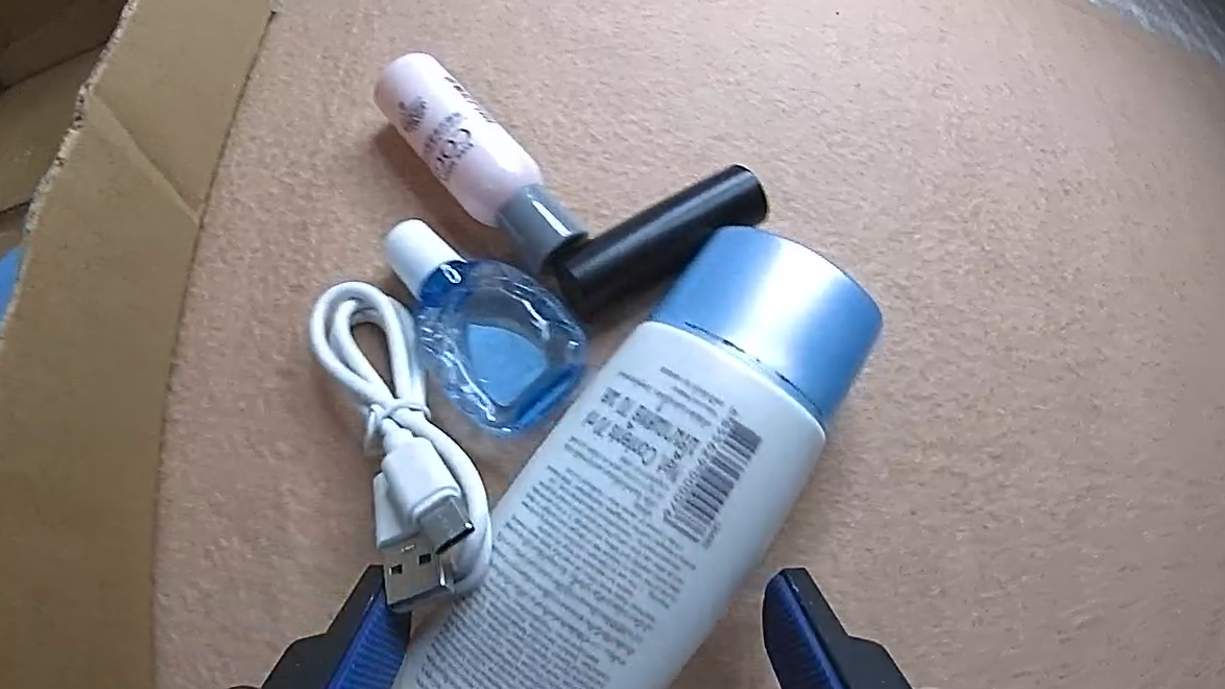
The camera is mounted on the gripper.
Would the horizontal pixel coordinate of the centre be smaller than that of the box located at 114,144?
No.
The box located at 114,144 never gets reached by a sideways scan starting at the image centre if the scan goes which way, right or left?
Right.
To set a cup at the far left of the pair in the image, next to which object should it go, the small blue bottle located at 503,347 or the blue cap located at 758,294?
The small blue bottle.
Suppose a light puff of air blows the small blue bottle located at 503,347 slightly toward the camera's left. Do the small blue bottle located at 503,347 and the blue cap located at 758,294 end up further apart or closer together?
Further apart.
